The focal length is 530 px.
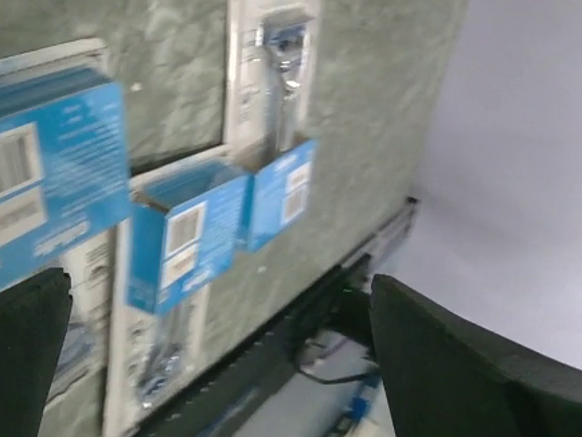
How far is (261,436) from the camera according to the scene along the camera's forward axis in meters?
0.656

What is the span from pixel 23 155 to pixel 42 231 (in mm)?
36

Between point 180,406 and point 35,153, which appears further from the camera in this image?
point 180,406

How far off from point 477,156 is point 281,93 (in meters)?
0.533

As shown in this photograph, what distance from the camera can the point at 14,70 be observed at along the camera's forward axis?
0.197 meters

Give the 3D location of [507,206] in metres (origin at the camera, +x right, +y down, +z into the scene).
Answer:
(0.325, -0.018, 0.828)

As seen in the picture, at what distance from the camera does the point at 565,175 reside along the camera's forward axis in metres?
0.773

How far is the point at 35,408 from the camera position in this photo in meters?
0.120

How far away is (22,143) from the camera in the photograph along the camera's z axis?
0.187 metres

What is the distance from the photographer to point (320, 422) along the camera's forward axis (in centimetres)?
91.6

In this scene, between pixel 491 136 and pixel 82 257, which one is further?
pixel 491 136

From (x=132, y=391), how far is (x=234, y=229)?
0.132 metres

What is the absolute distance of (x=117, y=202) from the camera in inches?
9.56

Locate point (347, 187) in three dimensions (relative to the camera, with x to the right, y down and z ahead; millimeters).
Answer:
(60, -34, 584)

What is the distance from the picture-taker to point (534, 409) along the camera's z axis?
70mm

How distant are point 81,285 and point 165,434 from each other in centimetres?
21.2

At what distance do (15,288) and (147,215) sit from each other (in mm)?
153

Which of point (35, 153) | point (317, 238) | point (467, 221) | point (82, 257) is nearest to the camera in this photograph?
point (35, 153)

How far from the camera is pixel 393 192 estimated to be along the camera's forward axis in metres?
0.760

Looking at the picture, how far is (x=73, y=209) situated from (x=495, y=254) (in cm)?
76.7

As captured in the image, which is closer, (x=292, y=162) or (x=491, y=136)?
(x=292, y=162)

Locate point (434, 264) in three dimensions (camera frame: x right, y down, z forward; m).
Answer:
(0.242, 0.078, 0.921)

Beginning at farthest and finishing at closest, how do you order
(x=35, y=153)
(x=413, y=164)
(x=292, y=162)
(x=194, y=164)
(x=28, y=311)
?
1. (x=413, y=164)
2. (x=292, y=162)
3. (x=194, y=164)
4. (x=35, y=153)
5. (x=28, y=311)
